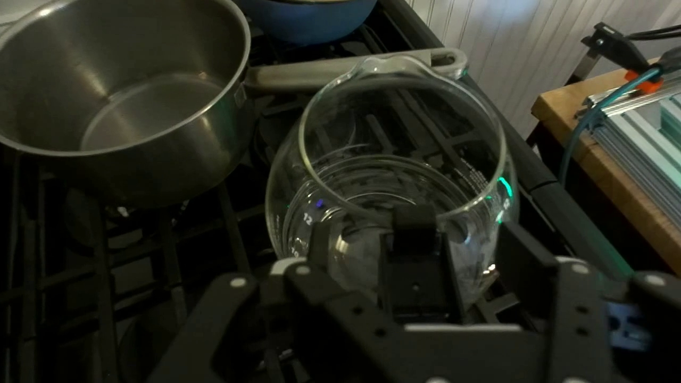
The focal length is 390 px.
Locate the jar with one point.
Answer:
[393,176]

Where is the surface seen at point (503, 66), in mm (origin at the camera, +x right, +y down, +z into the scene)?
(386, -306, 944)

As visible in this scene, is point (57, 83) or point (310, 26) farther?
point (310, 26)

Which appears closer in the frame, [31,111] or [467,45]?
[31,111]

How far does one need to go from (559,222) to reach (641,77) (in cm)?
28.5

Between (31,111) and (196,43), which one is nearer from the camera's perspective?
(31,111)

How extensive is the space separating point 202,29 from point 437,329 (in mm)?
354

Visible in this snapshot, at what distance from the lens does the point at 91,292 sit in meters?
0.310

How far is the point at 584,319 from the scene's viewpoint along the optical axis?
0.090m

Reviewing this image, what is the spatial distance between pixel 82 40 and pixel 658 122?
2.027ft

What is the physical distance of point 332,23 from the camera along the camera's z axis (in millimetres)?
411

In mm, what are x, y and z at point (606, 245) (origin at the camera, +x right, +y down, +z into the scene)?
(214, 42, 317)

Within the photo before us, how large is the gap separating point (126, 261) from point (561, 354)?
323 mm

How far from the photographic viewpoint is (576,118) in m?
0.508

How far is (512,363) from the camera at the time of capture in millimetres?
85

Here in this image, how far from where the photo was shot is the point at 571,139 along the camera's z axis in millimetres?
492

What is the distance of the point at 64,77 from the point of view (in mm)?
343

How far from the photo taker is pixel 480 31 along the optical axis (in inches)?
32.36
